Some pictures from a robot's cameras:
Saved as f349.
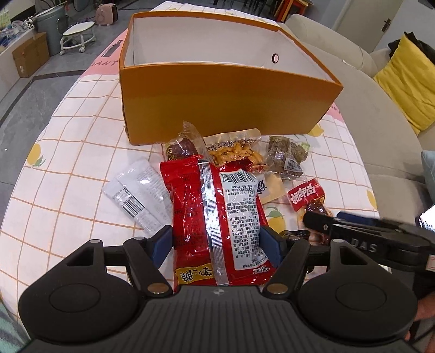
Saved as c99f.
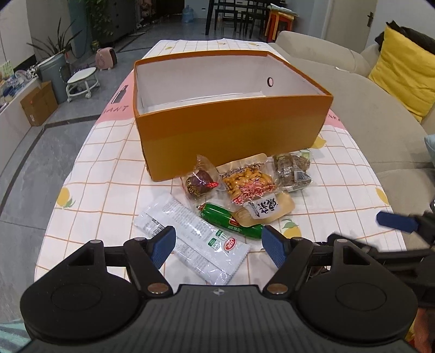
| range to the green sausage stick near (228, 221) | 9.0 inches |
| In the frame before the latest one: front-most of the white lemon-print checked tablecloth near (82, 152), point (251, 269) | point (251, 269) |
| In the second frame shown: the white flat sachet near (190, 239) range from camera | 8.7 inches |
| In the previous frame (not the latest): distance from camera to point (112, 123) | 9.7 inches |
